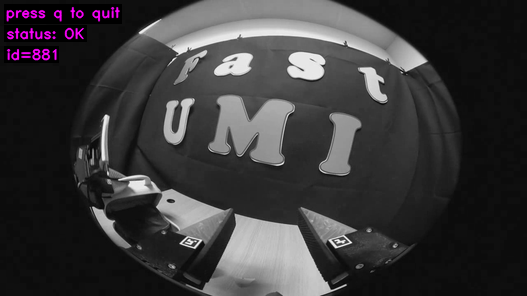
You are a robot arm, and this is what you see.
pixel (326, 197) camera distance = 20.4 inches
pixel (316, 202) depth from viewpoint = 21.0 inches
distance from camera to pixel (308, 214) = 4.9 inches
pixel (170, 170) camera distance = 26.0 inches
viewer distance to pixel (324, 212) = 21.2 inches
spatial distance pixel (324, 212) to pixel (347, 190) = 6.1 inches
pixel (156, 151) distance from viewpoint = 25.9 inches
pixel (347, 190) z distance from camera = 19.4 inches
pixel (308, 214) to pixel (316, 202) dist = 18.5 inches
